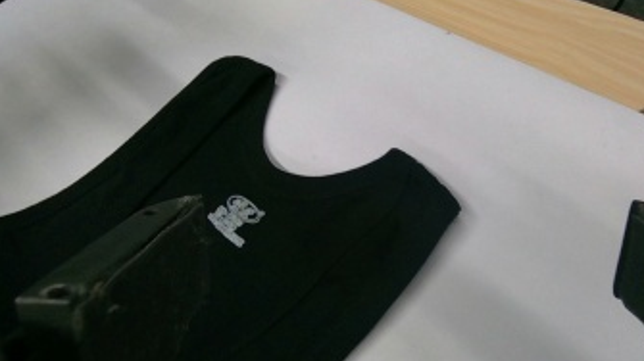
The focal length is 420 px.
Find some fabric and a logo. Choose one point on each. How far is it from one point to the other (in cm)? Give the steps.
Fabric: pixel (325, 240), depth ≈ 21.5 cm
Logo: pixel (235, 214), depth ≈ 23.4 cm
Difference across the image ≈ 5.4 cm
Depth difference = 23.4 - 21.5 = 1.9 cm
Straight-line distance = sqrt(difference across the image^2 + depth difference^2) = sqrt(5.4^2 + 1.9^2) = 5.7 cm
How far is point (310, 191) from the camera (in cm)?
23.3
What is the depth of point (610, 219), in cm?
19.9
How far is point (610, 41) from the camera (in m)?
0.29
